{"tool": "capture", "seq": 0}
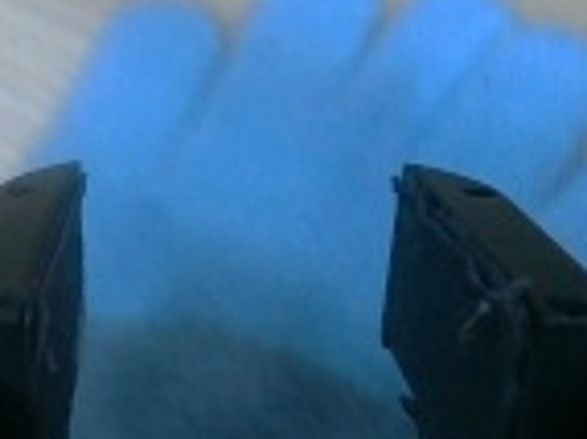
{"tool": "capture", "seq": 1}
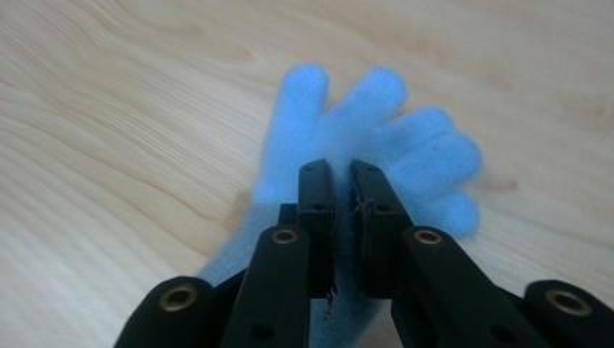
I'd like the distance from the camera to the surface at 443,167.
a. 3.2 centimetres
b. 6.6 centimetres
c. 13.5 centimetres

c.

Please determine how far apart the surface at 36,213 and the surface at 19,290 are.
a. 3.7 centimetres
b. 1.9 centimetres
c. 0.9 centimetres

a.

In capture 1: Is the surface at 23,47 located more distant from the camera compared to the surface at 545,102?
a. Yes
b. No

a.

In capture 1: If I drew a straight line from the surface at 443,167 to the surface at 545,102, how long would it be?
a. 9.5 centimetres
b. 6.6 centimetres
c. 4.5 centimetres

a.

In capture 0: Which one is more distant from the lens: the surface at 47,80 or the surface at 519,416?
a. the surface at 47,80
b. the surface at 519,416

a.

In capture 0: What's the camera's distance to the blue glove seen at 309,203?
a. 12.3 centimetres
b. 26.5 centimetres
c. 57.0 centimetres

a.

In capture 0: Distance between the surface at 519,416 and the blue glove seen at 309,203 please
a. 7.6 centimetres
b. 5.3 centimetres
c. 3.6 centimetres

b.

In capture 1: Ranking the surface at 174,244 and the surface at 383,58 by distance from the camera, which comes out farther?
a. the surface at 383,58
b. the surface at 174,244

a.

